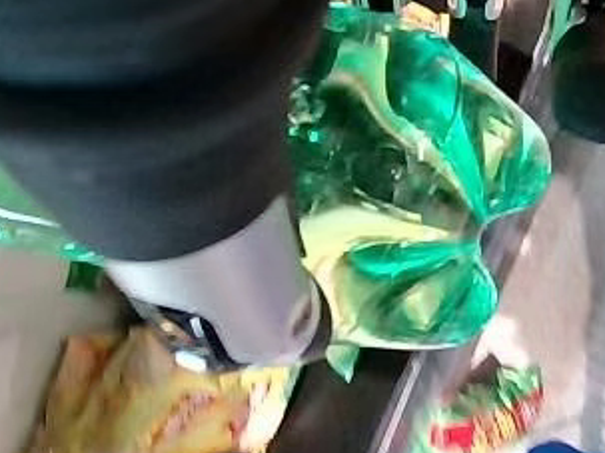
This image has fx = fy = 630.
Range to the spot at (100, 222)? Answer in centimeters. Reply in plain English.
From the lens, the spot at (100, 222) is about 7 cm away.
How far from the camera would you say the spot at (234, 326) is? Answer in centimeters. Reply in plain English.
The camera is separated from the spot at (234, 326) by 9 cm.
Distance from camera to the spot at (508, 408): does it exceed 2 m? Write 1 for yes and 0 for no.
0
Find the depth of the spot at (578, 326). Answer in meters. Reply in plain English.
Measured from the camera, the spot at (578, 326) is 0.66 m away.
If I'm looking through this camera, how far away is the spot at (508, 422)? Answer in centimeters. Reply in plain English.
The range from the camera to the spot at (508, 422) is 69 cm.
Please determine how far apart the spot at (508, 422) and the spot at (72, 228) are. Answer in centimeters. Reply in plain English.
Taking depth into account, the spot at (508, 422) and the spot at (72, 228) are 70 cm apart.
